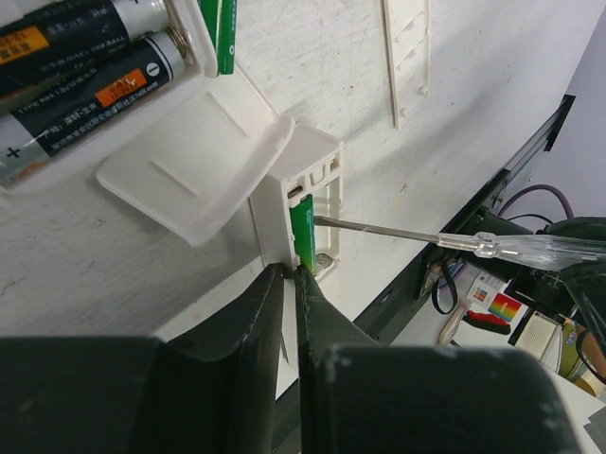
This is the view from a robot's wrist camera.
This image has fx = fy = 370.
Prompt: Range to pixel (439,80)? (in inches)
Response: 8.1

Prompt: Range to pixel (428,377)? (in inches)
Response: 1.2

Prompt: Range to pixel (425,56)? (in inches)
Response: 7.0

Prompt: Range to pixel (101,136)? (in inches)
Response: 2.9

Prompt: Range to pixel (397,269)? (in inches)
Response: 12.4

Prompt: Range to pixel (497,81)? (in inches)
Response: 10.9

